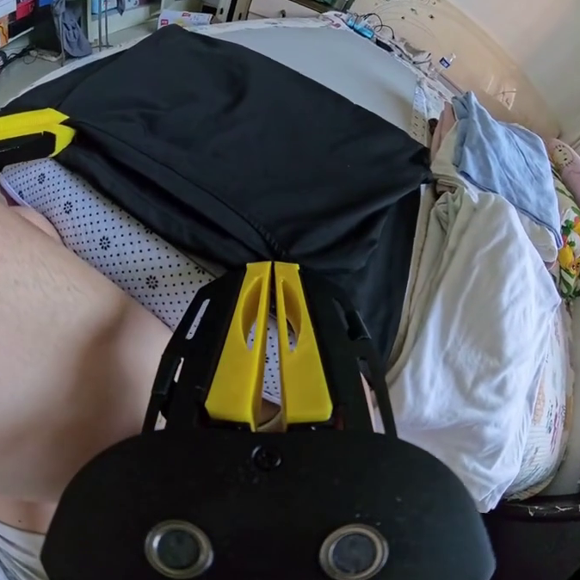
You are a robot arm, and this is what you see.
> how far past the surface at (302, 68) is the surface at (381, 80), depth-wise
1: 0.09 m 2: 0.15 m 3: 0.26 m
3: 0.26 m
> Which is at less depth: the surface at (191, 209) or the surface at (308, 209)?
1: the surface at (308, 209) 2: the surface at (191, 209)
2: the surface at (191, 209)
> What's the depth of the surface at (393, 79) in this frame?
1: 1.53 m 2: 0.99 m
2: 0.99 m
